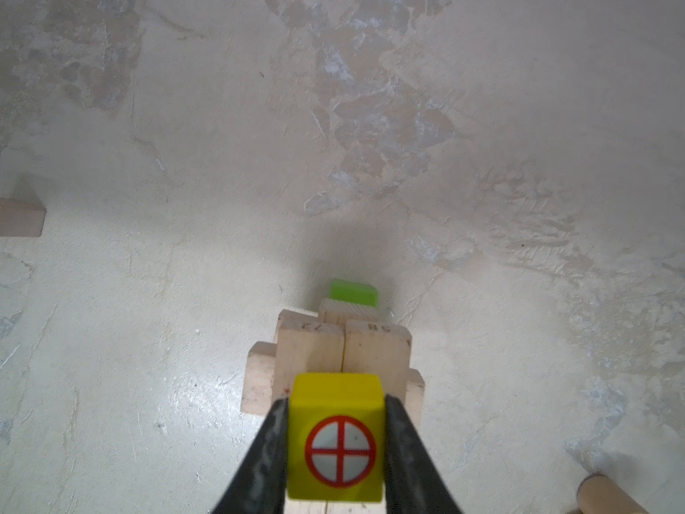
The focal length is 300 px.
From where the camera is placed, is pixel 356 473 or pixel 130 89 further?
pixel 130 89

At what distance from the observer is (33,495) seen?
223mm

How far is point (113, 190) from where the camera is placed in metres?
0.213

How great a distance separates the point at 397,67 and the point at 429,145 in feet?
0.180

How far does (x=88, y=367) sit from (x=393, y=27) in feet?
1.020

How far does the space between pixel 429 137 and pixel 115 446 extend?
30.3 centimetres

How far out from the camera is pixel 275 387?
0.114 m

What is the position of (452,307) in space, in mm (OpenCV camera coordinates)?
(76, 32, 216)

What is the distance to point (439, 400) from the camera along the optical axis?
219 millimetres

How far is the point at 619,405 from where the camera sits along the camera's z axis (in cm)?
21.9

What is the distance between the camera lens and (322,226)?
0.213 m

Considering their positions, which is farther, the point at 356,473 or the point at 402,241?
the point at 402,241

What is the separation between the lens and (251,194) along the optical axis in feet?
0.697

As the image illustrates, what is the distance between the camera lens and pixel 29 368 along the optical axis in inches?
8.61

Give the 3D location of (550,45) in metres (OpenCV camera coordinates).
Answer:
(0.141, -0.135, 0.208)

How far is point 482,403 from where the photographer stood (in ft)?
0.718

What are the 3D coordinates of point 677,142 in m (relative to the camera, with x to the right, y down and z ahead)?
(0.227, -0.073, 0.211)

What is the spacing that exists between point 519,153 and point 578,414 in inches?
6.85

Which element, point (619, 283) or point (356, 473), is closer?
point (356, 473)

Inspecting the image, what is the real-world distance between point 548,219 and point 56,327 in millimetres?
354

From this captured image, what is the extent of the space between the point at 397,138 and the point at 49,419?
1.024 feet
